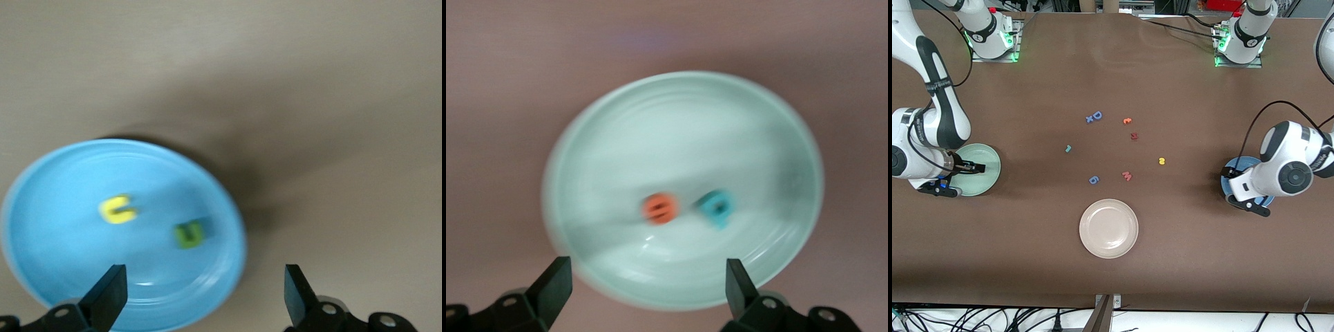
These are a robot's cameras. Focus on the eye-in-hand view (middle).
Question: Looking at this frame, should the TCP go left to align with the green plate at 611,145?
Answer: yes

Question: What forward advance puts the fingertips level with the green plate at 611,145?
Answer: 39 millimetres

